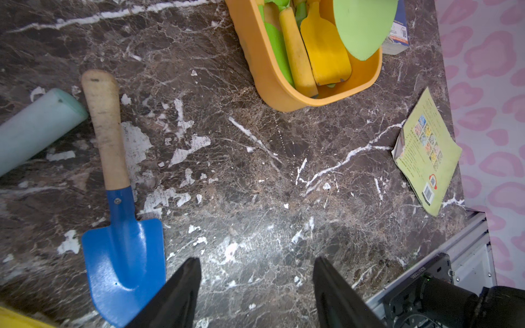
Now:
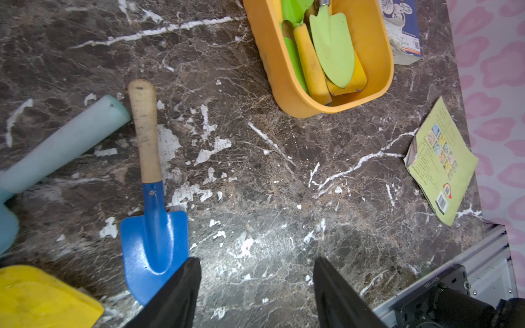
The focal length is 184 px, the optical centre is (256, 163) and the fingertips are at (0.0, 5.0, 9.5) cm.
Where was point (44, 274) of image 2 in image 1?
out of view
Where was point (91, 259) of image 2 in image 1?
[49, 279]
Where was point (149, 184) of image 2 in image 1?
[115, 190]
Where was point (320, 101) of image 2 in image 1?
[305, 93]
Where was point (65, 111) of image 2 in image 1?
[6, 109]
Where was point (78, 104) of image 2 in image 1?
[22, 100]
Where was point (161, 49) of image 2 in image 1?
[124, 35]
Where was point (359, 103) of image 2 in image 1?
[347, 94]
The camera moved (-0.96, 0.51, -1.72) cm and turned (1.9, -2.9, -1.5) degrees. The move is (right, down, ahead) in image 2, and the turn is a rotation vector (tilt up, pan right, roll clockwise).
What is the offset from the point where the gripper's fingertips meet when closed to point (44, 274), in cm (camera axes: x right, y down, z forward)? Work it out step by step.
Match in image 1: out of view, so can't triangulate
Depth by eye ~ 15.0 cm
Right of the camera ~ -17.3 cm
Down from the camera ~ 8.6 cm
From the fingertips = (right, down, depth) - fingertips = (-17.3, 8.6, 15.0) - (0.0, 5.0, 9.5) = (-17.3, 3.6, 5.5) cm
If I closed now, would that point be between the fingertips? no
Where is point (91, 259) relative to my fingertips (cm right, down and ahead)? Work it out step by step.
Match in image 1: (49, 279)
Lens distortion: small
Without the rotation = (49, 279) rotated by (-1.9, 2.9, 1.5) degrees = (62, 276)
Disparity in x = 62 - 91 = -29 px
Pixels from centre = 62 - 256 = -194 px
Depth = (focal length * move right - pixels from centre * move ahead) / disparity = (184 * (-0.96) - (-194) * (-1.72)) / (-29) = (-176.64 - 333.68) / (-29) = -510.32 / (-29) = 17.6 cm
Right of the camera ~ -15.8 cm
Down from the camera ~ 8.6 cm
From the fingertips = (right, down, depth) - fingertips = (-15.8, 8.6, 17.6) - (0.0, 5.0, 9.5) = (-15.8, 3.6, 8.1) cm
If I closed now, would that point be between the fingertips? no
